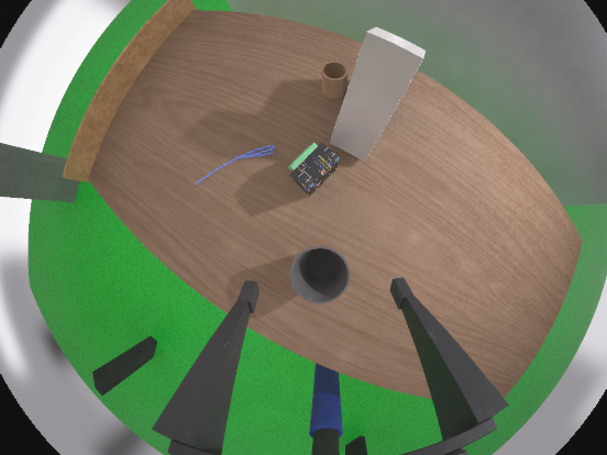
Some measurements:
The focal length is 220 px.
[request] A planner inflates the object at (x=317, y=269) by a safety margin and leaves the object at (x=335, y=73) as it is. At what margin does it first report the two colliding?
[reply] 282 millimetres
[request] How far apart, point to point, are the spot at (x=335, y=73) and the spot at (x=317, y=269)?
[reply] 382 millimetres
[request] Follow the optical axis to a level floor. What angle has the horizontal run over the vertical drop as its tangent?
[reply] 6 degrees
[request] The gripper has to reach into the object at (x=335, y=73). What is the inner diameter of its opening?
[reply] 40 millimetres
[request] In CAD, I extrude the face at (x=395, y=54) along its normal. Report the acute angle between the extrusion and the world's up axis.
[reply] 65 degrees
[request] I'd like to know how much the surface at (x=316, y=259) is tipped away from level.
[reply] 0 degrees
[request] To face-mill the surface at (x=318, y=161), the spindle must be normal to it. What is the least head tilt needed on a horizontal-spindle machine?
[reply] 90 degrees
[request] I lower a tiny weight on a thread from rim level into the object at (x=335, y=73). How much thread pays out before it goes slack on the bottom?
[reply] 63 millimetres
